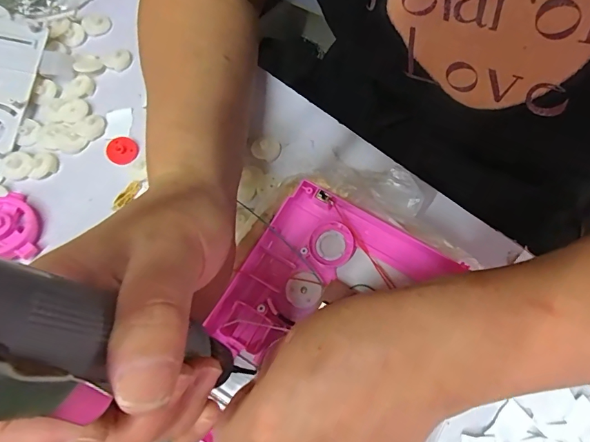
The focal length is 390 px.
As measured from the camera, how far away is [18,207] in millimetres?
332

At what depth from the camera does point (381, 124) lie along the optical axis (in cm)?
32.7

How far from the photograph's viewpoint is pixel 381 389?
0.168 m

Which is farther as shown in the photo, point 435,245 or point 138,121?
point 138,121

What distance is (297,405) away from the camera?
0.569 ft

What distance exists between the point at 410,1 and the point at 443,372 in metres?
0.176

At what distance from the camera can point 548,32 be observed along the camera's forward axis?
0.514 feet

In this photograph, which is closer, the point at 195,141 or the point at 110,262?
the point at 110,262

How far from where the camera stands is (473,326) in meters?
0.158

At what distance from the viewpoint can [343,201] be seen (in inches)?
10.82

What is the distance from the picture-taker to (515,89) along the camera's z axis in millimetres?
185

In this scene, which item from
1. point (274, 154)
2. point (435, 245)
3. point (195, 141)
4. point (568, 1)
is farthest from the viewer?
point (274, 154)

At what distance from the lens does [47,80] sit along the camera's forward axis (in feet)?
1.202

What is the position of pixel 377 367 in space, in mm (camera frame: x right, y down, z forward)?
(36, 61, 169)

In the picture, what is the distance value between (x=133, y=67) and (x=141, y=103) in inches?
1.55

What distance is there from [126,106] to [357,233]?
0.774ft

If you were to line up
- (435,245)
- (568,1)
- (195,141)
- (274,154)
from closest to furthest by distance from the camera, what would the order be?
(568,1) → (195,141) → (435,245) → (274,154)

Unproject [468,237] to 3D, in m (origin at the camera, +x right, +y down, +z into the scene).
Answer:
(0.136, 0.013, 0.293)

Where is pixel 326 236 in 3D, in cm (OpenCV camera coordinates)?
(2.4, 1.0, 27.6)

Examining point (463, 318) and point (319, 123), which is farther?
point (319, 123)

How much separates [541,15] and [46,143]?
1.207 ft

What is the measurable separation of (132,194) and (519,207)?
1.052 feet

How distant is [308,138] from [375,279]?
5.35 inches
